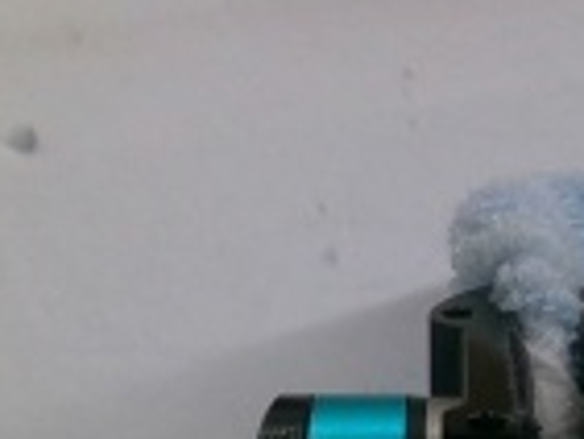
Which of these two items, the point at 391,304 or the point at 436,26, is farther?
the point at 436,26

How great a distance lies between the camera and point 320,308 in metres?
0.158

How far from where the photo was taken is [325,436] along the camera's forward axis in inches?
3.18

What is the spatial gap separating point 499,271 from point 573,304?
0.011 meters

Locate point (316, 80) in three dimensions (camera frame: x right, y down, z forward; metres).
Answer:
(0.006, -0.030, 0.203)

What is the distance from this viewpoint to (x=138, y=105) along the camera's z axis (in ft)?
0.617

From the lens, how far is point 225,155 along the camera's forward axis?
18.2 centimetres

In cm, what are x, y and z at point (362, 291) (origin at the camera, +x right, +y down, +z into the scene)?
(1.3, 1.3, 16.2)

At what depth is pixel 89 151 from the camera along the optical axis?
0.579 ft

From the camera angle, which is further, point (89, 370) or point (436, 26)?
point (436, 26)

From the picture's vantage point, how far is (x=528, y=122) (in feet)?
0.677

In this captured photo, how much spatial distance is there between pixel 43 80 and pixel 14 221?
3.8 cm

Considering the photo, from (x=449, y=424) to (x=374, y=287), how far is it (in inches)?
3.40

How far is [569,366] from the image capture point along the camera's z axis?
9.0 centimetres

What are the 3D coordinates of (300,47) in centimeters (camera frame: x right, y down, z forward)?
(0.3, -3.8, 21.1)

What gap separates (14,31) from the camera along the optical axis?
198mm

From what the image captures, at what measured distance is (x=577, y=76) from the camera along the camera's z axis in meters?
0.224

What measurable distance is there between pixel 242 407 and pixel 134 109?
7.1cm

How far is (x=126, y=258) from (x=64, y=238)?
0.43 inches

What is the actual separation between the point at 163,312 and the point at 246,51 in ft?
0.249
